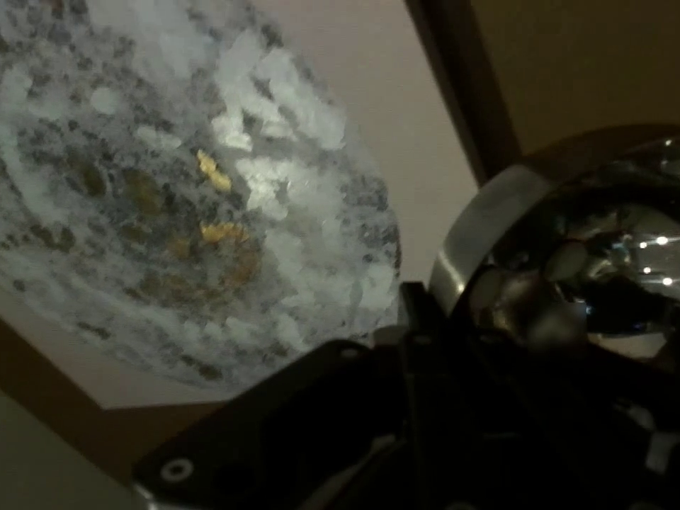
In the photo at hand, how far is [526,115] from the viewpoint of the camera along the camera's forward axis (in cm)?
46.6

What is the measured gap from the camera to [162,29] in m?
0.462

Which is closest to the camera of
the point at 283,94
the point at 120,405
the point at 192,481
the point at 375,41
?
the point at 192,481

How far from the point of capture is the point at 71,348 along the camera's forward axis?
0.920 meters

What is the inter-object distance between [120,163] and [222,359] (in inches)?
13.77

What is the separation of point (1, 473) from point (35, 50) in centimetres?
105.4

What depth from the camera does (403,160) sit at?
0.485 m

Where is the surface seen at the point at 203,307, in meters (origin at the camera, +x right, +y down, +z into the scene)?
(-0.192, 0.073, 0.724)

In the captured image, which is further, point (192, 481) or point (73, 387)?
point (73, 387)

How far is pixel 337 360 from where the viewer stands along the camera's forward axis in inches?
4.53

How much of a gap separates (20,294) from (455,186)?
739 mm

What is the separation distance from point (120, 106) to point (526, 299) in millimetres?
487

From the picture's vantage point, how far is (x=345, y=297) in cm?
63.1

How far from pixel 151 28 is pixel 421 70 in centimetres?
24.4

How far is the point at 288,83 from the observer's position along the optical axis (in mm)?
464

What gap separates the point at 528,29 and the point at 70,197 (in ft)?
1.810

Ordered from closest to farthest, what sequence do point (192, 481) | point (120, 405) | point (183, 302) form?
point (192, 481), point (183, 302), point (120, 405)

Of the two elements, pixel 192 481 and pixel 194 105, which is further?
pixel 194 105

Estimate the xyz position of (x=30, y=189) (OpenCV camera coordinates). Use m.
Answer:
(-0.398, -0.084, 0.660)

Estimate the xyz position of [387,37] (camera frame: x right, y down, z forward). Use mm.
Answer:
(37, -173, 416)

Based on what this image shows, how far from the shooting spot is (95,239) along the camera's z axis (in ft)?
2.270

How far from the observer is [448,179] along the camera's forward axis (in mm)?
486
